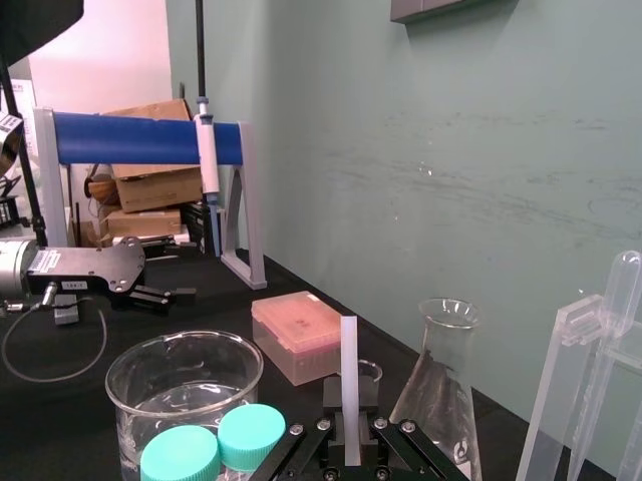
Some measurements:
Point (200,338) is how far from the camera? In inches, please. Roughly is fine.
12 inches

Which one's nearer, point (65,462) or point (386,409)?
Point (65,462)

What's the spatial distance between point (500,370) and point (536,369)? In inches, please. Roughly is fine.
3 inches

